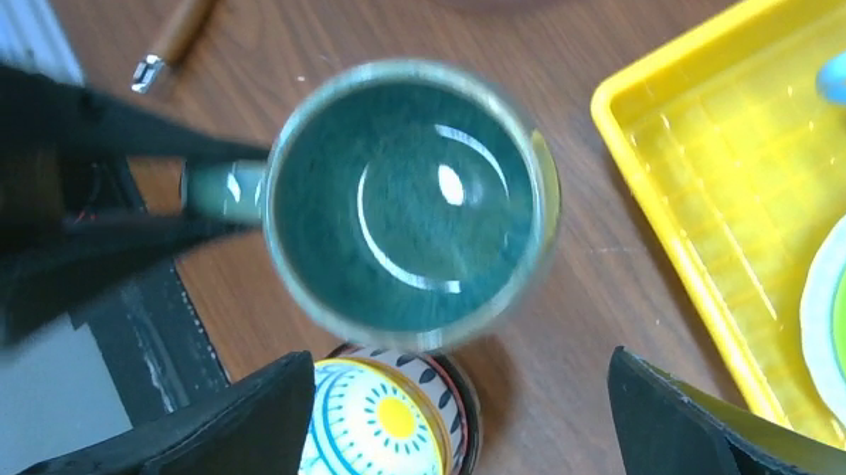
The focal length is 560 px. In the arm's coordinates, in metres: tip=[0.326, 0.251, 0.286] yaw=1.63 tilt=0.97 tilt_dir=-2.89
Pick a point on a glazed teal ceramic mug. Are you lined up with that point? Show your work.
Glazed teal ceramic mug: at (404, 194)
Spot straight below the gripper: (561, 345)
Error right in the image ≈ -0.043 m
Error up in the image ≈ 0.066 m
Image right, in the arm's axes = (cos(yaw), sin(yaw)) = (cos(1.63), sin(1.63)) = (-0.059, 0.998)
Image up, in the arm's axes = (-sin(yaw), cos(yaw)) = (-0.998, -0.059)
Move = error right × image right + error up × image up = -0.043 × (-0.059, 0.998) + 0.066 × (-0.998, -0.059) = (-0.063, -0.047) m
New position = tip + move = (0.326, 0.251) + (-0.063, -0.047) = (0.263, 0.204) m
Length of the move = √((-0.063)² + (-0.047)²) = 0.079 m
Lined up (within 0.02 m)? 0.079 ≥ 0.02, so no
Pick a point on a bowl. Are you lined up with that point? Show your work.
Bowl: at (373, 462)
Spot straight below the gripper: (561, 345)
Error right in the image ≈ -0.127 m
Error up in the image ≈ -0.082 m
Image right, in the arm's axes = (cos(yaw), sin(yaw)) = (cos(1.63), sin(1.63)) = (-0.059, 0.998)
Image up, in the arm's axes = (-sin(yaw), cos(yaw)) = (-0.998, -0.059)
Move = error right × image right + error up × image up = -0.127 × (-0.059, 0.998) + (-0.082) × (-0.998, -0.059) = (0.089, -0.122) m
New position = tip + move = (0.326, 0.251) + (0.089, -0.122) = (0.415, 0.129) m
Length of the move = √(0.089² + (-0.122)²) = 0.151 m
Lined up (within 0.02 m)? 0.151 ≥ 0.02, so no
